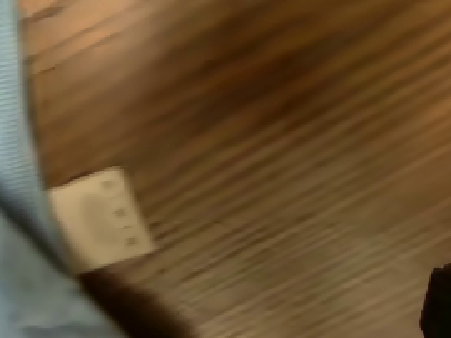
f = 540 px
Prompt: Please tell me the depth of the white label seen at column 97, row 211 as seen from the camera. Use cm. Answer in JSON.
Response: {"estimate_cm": 15.0}

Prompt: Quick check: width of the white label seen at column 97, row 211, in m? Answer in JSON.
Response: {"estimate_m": 0.022}

